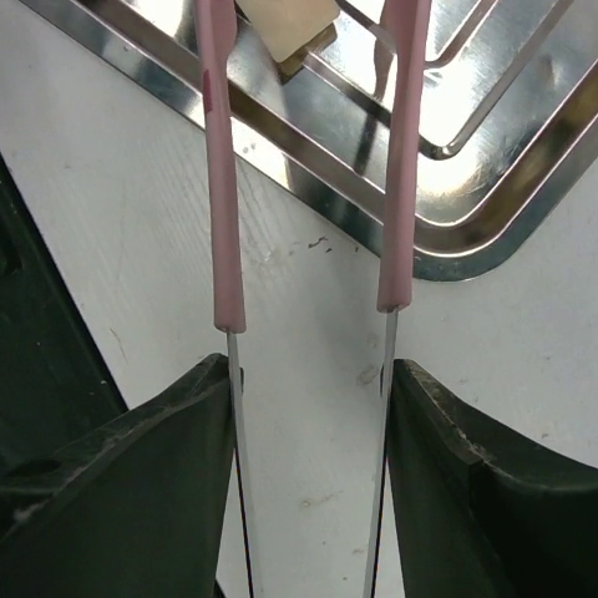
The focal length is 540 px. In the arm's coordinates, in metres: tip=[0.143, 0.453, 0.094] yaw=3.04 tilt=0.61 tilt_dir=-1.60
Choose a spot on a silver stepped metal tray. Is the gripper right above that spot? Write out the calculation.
Silver stepped metal tray: at (546, 67)
Spot straight below the gripper: (321, 291)
Error right in the picture ≈ 0.084 m
Error up in the picture ≈ 0.088 m
Picture right, in the arm's axes = (cos(yaw), sin(yaw)) = (cos(3.04), sin(3.04)) = (-0.995, 0.101)
Picture up, in the arm's axes = (-sin(yaw), cos(yaw)) = (-0.101, -0.995)
Move = error right × picture right + error up × picture up = 0.084 × (-0.995, 0.101) + 0.088 × (-0.101, -0.995) = (-0.092, -0.079) m
Target = tip + move = (0.143, 0.453) + (-0.092, -0.079) = (0.051, 0.374) m
Distance to move = √((-0.092)² + (-0.079)²) = 0.121 m
Lined up (within 0.02 m)? 0.121 ≥ 0.02, so no
